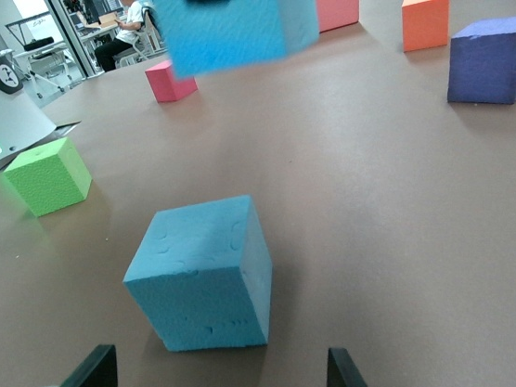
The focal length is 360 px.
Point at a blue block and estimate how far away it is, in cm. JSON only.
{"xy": [198, 276], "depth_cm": 16.7}
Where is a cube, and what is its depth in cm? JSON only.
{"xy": [49, 175], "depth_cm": 39.1}
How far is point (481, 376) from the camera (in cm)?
15.3
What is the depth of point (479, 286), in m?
0.187
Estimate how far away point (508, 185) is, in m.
0.244
